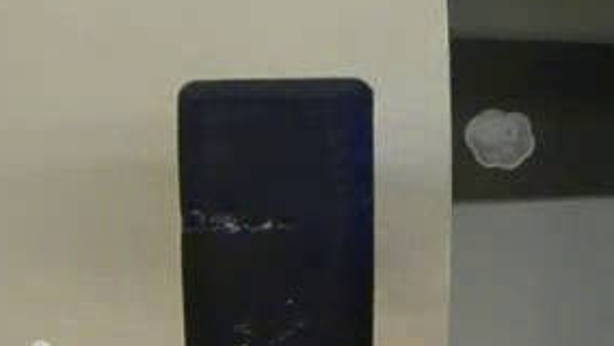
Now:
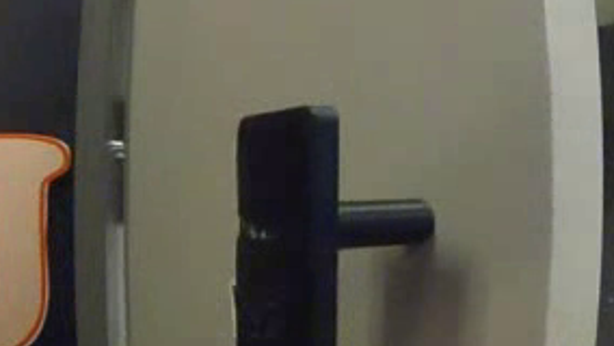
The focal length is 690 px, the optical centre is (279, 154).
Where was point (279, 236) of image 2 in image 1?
on the gripper
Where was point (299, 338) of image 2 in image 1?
on the gripper
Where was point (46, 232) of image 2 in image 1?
out of view
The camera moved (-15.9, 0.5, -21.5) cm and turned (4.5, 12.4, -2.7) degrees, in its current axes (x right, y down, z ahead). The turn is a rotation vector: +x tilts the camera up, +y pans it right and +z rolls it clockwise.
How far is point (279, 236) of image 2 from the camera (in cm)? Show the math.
In image 1: it moves with the camera, so can't triangulate
Depth ≈ 11.0 cm
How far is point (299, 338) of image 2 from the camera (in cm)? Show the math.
In image 1: it moves with the camera, so can't triangulate
Depth ≈ 10.5 cm
